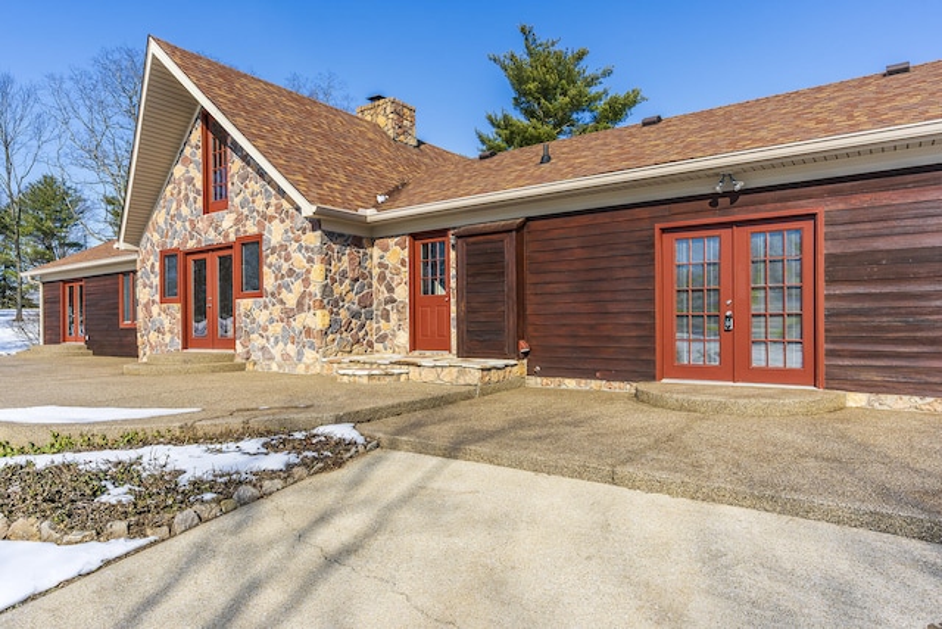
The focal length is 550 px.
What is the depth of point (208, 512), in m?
3.485
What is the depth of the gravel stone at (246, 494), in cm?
373.4
